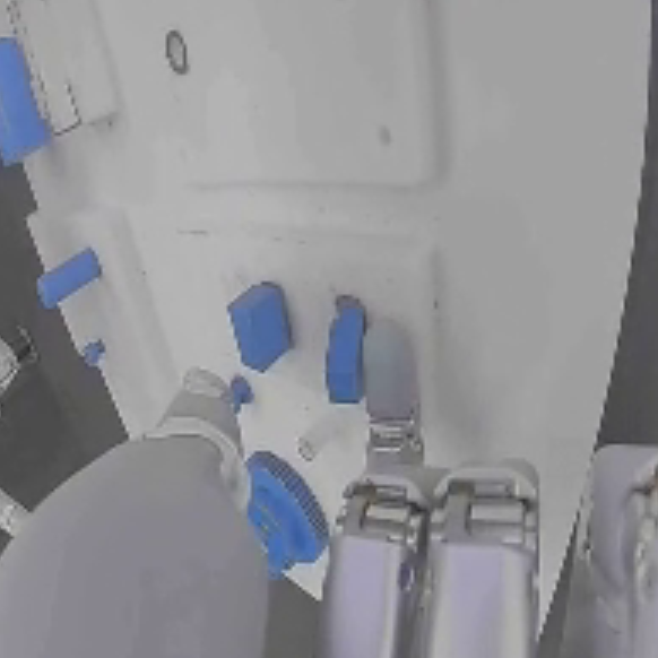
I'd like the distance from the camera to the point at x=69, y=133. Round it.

23 cm

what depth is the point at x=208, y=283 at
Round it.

19 cm

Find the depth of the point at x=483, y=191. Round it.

11 cm

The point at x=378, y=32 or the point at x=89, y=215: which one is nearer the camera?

the point at x=378, y=32

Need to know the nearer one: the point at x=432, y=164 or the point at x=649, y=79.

the point at x=649, y=79

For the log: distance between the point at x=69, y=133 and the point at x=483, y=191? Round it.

23 cm

